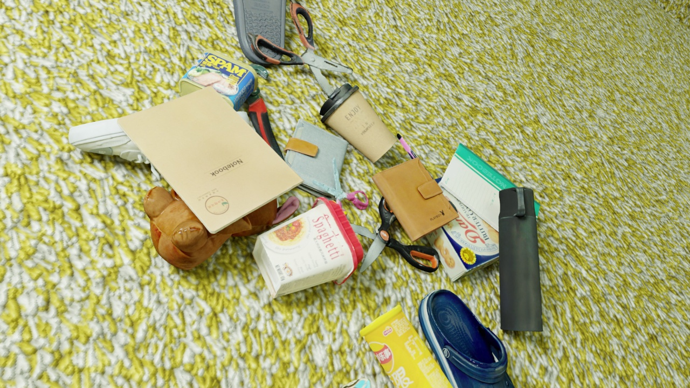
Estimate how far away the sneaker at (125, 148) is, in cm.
70.6
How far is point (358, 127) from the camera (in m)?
0.857
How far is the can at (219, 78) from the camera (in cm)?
81.0
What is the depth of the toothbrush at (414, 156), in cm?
90.2
